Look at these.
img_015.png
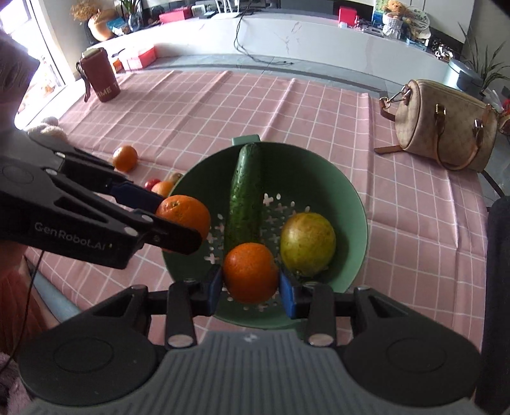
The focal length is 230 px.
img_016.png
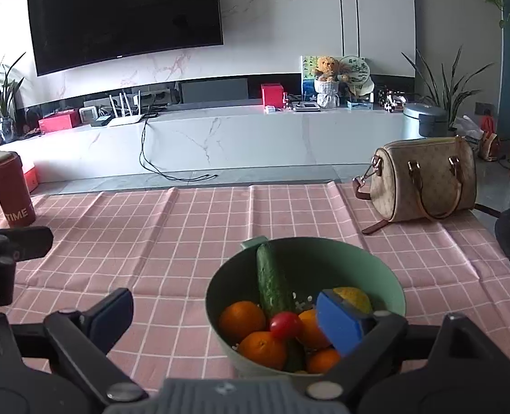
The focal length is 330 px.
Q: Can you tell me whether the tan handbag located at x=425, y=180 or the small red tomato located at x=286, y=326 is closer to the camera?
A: small red tomato
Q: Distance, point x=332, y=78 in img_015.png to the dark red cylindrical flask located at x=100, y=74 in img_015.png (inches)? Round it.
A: 50
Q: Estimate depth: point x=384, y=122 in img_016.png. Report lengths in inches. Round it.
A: 70
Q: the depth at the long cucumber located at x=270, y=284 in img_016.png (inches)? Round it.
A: 14
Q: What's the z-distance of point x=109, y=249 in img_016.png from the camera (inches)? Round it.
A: 21
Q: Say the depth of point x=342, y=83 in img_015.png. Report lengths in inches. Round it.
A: 47
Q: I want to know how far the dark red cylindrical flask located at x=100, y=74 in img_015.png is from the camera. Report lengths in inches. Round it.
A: 18
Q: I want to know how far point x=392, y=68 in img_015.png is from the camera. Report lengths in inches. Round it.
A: 45
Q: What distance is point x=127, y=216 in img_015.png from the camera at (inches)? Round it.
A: 4
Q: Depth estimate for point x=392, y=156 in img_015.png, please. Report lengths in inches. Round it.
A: 14
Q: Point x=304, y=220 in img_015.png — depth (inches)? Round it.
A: 9
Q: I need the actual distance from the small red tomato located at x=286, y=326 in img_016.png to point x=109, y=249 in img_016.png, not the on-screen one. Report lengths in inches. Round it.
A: 14
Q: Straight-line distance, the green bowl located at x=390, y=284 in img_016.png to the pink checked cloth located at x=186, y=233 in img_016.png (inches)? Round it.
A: 14
